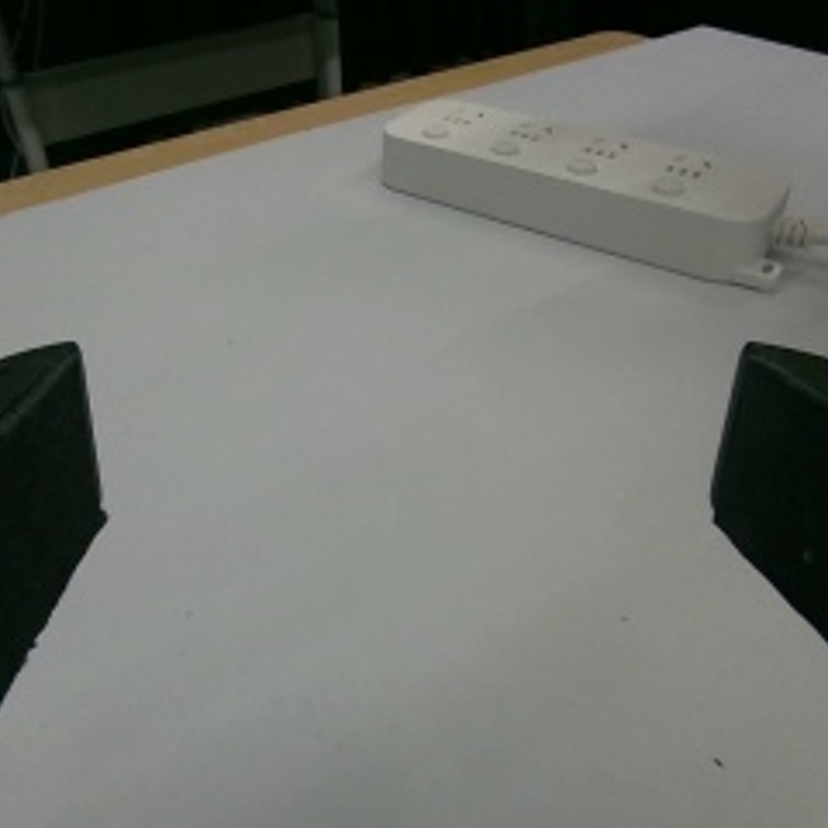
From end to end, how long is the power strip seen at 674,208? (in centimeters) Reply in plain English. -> The object referred to as the power strip seen at 674,208 is roughly 20.1 centimeters long.
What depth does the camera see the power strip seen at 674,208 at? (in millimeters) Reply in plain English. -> In camera coordinates, the power strip seen at 674,208 has a depth of 336 millimeters.
